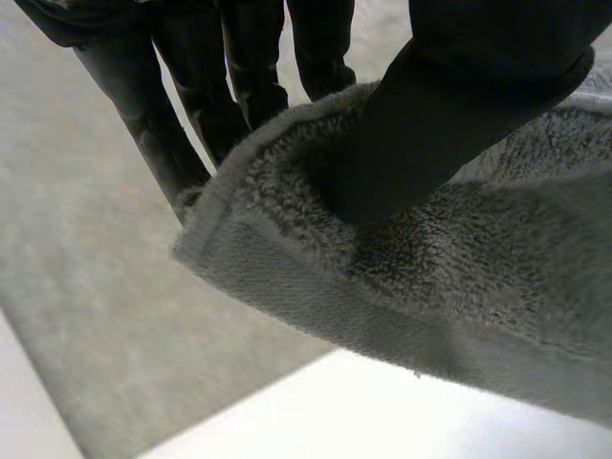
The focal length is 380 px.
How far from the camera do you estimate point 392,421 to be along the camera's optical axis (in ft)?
1.757

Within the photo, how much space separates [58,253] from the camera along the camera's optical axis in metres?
0.650

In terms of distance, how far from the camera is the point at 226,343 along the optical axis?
28.02 inches

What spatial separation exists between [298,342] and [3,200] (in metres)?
0.579

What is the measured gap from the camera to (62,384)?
65.7 cm

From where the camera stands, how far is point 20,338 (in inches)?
25.22

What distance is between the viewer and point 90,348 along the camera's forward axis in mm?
665

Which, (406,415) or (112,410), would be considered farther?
(112,410)

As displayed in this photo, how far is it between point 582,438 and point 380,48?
721mm

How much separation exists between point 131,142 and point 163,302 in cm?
29.6

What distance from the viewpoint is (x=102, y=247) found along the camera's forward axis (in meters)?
0.664

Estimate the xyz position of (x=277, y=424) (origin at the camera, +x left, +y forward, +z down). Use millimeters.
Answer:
(48, 612, 314)

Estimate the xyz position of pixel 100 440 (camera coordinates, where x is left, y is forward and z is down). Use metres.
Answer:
(0.372, 0.671, 0.375)

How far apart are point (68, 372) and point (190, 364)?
0.686ft

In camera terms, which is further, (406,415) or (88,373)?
(88,373)

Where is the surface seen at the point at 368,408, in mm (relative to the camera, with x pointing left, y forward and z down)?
(-94, 571, 269)

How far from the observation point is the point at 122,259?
671 mm

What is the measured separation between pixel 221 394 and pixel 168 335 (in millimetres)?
152

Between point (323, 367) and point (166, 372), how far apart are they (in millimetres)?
291

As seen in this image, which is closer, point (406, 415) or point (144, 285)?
point (406, 415)

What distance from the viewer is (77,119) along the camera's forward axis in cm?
65.0
